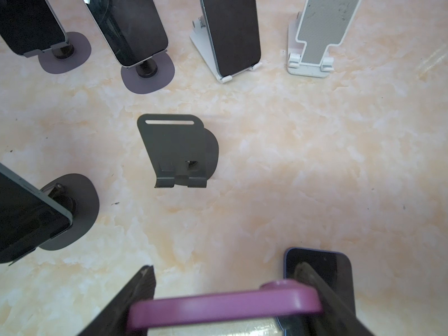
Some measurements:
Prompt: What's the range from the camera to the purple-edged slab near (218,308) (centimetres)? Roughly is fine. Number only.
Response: 6

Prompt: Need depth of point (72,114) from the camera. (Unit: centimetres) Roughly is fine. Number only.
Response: 27

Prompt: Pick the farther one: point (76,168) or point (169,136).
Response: point (76,168)

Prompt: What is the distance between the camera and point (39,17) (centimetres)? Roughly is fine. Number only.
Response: 24

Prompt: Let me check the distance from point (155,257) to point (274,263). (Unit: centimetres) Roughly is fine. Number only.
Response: 13

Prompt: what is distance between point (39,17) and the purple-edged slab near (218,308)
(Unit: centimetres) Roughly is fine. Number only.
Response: 38

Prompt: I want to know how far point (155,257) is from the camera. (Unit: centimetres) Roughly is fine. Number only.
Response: 21

